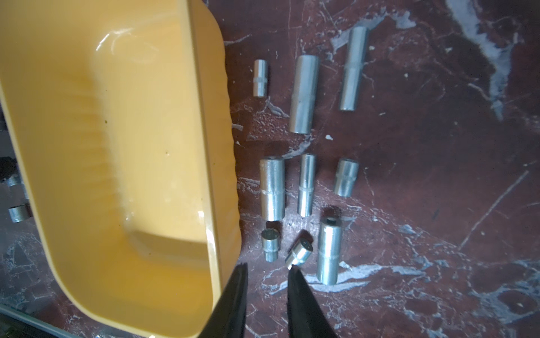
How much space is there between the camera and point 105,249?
19.6 centimetres

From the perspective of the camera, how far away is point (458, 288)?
141mm

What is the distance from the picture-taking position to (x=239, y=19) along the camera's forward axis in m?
0.15

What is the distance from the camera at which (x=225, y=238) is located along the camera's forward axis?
13.3 centimetres

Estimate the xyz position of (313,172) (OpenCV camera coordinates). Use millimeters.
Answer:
(37, 4, 146)

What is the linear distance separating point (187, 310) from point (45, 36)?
239 mm

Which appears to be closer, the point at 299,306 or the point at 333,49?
the point at 299,306

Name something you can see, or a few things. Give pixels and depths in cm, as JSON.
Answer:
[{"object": "silver steel sockets", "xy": [304, 94], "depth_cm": 13.0}]

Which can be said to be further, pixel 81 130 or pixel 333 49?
pixel 81 130

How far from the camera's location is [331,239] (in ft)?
0.47

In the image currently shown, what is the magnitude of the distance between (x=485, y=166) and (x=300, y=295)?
0.484 feet

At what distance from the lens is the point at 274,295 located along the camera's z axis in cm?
18.8

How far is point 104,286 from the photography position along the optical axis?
0.18m

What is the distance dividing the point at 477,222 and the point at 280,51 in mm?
179

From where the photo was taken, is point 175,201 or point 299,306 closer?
point 299,306

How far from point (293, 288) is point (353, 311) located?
13.4cm

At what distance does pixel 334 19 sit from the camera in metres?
0.13

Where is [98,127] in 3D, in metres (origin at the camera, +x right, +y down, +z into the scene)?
(-0.174, -0.038, 0.197)
